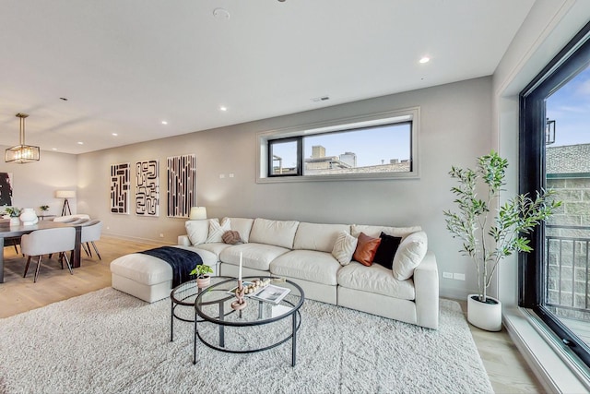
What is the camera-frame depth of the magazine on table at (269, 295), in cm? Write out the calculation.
Edges: (248, 296), (290, 289)
True span across the view ≈ 36.7 cm
Span in the image = √((290 - 248)² + (296 - 289)²) = 43 px
Focal length ≈ 240 px
Distance from the camera = focal length × true span / span in the image = 240 × 36.7 / 43 = 204.8 cm
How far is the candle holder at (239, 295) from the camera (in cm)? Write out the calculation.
Edges: (242, 281), (233, 309)
True span across the view ≈ 23.4 cm
Span in the image = √((242 - 233)² + (309 - 281)²) = 29 px
Distance from the camera = focal length × true span / span in the image = 240 × 23.4 / 29 = 193.7 cm
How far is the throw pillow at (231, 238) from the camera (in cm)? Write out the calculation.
Edges: (221, 237), (241, 237)
True span across the view ≈ 32.4 cm
Span in the image = 241 - 221 = 20 px
Distance from the camera = focal length × true span / span in the image = 240 × 32.4 / 20 = 388.8 cm
